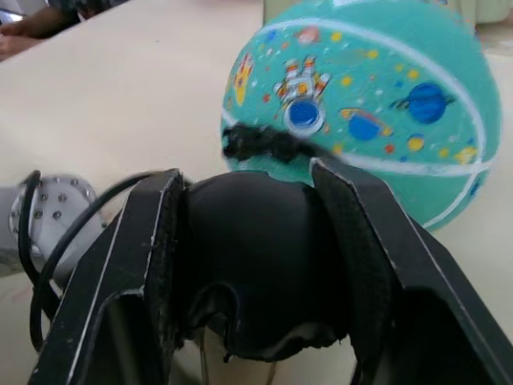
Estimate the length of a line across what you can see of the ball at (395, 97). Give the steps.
Real size ≈ 15.5 cm
Opposite edges: (256, 33), (497, 145)
Size in pixels = √((497 − 256)² + (145 − 33)²) = 266 px
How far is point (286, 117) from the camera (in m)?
0.206
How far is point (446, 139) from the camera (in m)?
0.189
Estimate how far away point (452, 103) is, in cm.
18.6
